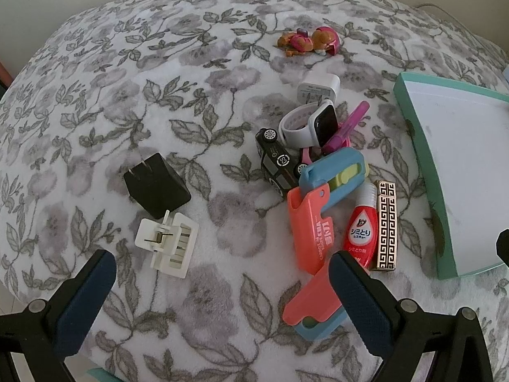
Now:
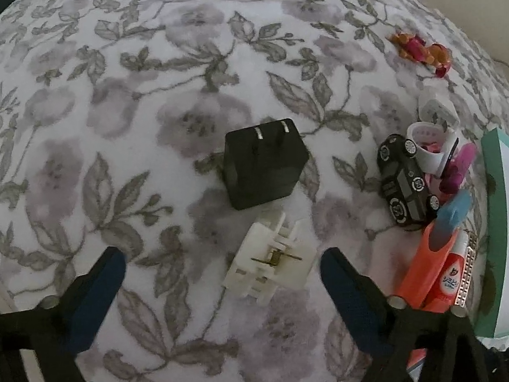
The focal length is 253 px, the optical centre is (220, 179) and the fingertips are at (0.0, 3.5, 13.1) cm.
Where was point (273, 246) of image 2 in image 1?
[157, 231]
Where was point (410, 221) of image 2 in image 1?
[285, 192]
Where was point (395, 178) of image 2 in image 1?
[262, 162]
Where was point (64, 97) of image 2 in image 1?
[50, 176]
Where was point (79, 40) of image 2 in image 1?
[52, 132]
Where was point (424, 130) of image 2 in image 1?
[300, 113]
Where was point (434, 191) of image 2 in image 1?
[306, 160]
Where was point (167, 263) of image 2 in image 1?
[122, 263]
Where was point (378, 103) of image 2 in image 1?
[261, 107]
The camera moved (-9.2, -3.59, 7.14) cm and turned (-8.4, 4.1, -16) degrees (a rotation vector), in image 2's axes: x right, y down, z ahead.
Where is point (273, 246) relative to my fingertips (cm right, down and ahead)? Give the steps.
Match in image 1: (157, 231)
Lens distortion: small
Corrected for the turn = (157, 231) rotated by (8.4, -4.1, 16) degrees = (132, 172)
Parallax in x = 132 - 273 = -141 px
Pixels from centre = 132 - 220 = -88 px
Depth = (focal length × move right - pixels from centre × move ahead) / parallax = (253 × (-9.2) - (-88) × 7.14) / (-141) = (-2327.6 - (-628.32)) / (-141) = -1699.28 / (-141) = 12.1 cm
Right of the camera = (x - centre x) × depth / focal length = (273 - 220) × 12.1 / 253 = 2.5 cm
Down from the camera = (y - centre y) × depth / focal length = (246 - 179) × 12.1 / 253 = 3.2 cm
From the fingertips = (right, down, depth) - fingertips = (2.5, 3.2, 12.1) - (0.0, 3.5, 13.1) = (2.5, -0.3, -1.0) cm
Between the fingers? maybe
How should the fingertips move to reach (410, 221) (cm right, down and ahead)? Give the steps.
Match in image 1: (285, 192)
Lens distortion: too large to triangulate
Estimated depth ≈ 13.7 cm
Right of the camera ≈ 13.1 cm
Down from the camera ≈ 2.9 cm
From the fingertips = (right, down, depth) - fingertips = (13.1, 2.9, 13.7) - (0.0, 3.5, 13.1) = (13.1, -0.6, 0.6) cm
Between the fingers? no
